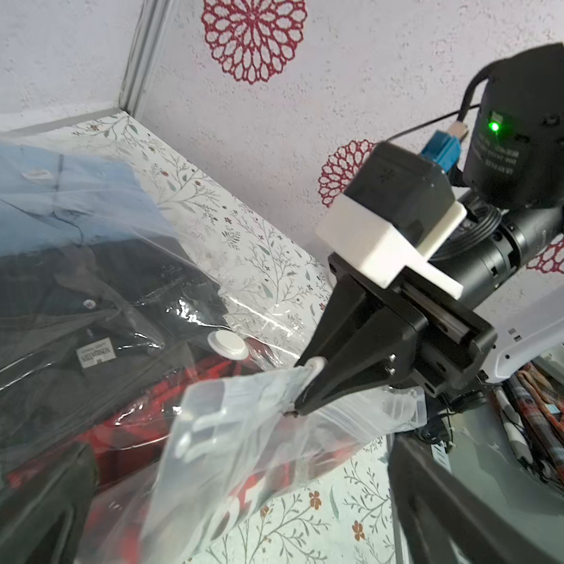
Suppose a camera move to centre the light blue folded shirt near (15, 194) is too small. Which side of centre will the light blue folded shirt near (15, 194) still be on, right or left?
Left
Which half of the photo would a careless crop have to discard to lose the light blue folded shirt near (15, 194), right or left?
Left
